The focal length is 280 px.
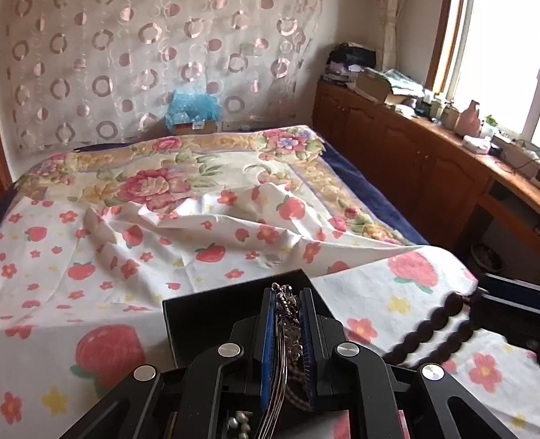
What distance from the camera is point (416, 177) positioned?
133.7 centimetres

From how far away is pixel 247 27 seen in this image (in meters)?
1.536

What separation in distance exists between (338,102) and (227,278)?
1.688 meters

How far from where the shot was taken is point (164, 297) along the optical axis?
517mm

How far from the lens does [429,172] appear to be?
1.250 meters

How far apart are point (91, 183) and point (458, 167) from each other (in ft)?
5.256

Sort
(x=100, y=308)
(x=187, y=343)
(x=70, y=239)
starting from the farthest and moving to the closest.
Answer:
(x=70, y=239)
(x=100, y=308)
(x=187, y=343)

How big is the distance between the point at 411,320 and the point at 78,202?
0.999 meters

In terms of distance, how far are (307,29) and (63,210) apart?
1893 mm

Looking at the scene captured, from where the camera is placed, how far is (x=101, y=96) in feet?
4.692

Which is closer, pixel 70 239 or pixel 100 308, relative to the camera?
pixel 100 308

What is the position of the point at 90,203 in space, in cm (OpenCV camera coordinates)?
(-61.6, -5.9, 79.6)

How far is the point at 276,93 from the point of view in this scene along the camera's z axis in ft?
6.241

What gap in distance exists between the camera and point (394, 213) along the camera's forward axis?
3.099 ft

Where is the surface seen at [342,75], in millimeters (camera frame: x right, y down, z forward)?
(527, -1083, 1798)

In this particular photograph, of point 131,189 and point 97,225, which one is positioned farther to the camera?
point 131,189

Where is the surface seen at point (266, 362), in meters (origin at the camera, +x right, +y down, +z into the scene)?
(-0.002, 0.043, 0.075)

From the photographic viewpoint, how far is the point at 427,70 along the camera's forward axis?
1455 mm

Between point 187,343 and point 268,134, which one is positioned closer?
point 187,343

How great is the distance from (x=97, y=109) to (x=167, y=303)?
186.0cm

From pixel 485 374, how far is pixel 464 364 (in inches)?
1.38

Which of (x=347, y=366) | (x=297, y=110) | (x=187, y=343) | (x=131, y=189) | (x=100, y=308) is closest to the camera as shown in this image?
(x=347, y=366)

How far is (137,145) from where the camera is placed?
3.699 ft
